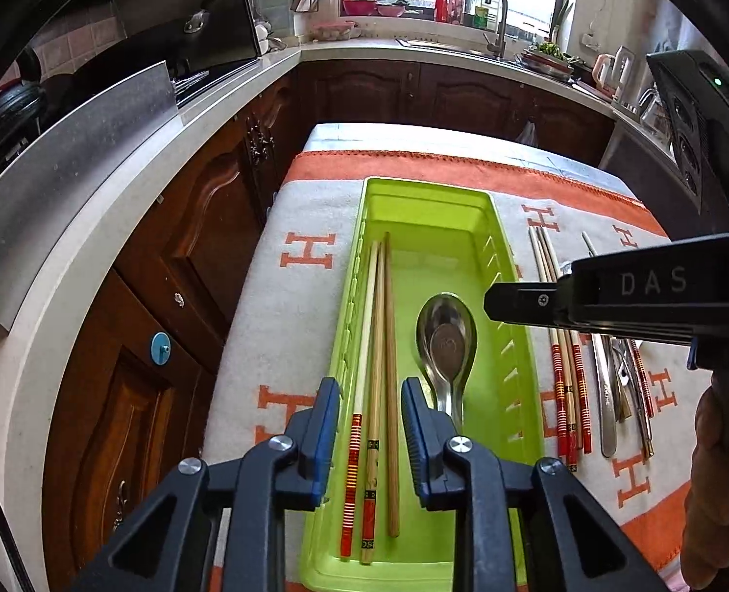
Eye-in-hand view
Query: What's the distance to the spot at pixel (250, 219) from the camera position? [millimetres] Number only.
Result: 536
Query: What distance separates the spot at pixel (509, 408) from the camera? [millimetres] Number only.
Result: 163
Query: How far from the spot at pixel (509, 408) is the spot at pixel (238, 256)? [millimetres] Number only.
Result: 480
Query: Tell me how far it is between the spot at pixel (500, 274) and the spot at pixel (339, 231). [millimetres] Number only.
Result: 150
